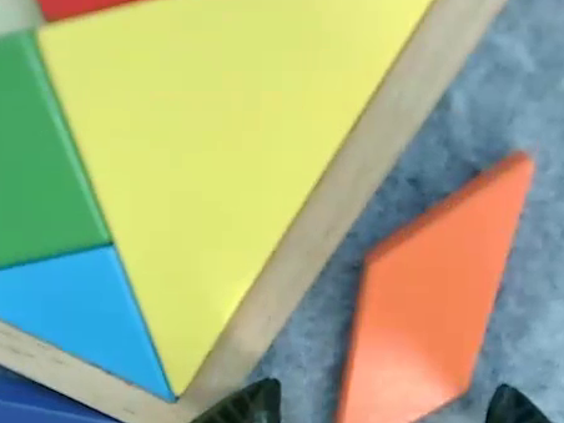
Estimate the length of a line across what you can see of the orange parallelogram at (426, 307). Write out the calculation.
True size ≈ 2.7 cm
Edge pixels: (359, 287), (486, 325)
Apparent size = √((486 - 359)² + (325 - 287)²) = 133 px
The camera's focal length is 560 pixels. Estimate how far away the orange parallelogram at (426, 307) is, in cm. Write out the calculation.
Distance from the camera = focal length · true size / apparent size = 560 · 2.7 / 133 = 11.4 cm
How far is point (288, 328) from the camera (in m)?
0.12
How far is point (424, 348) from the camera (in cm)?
11.3
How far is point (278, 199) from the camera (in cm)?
10.0
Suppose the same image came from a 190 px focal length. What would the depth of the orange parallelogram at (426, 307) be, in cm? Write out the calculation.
Distance from the camera = focal length · true size / apparent size = 190 · 2.7 / 133 = 3.9 cm
